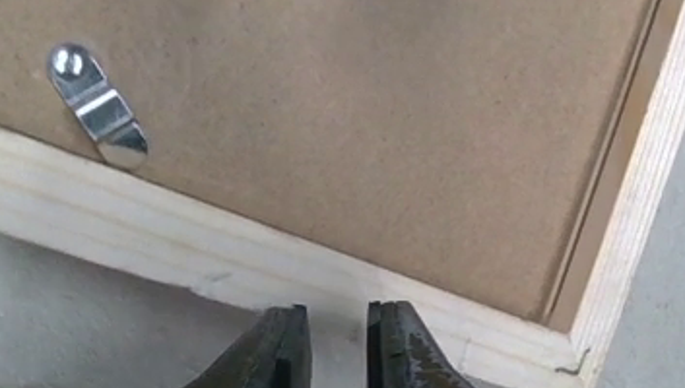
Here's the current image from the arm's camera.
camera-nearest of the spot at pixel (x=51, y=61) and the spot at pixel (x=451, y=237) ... The spot at pixel (x=51, y=61).
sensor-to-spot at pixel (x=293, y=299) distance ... 15.6 centimetres.
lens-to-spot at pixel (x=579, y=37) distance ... 18.8 centimetres.
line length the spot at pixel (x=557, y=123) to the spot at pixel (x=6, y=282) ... 11.9 centimetres.
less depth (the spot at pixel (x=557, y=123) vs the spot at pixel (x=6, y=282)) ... The spot at pixel (x=6, y=282).
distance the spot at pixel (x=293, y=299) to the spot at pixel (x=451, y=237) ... 3.9 centimetres.
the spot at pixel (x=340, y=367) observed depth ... 16.7 centimetres.
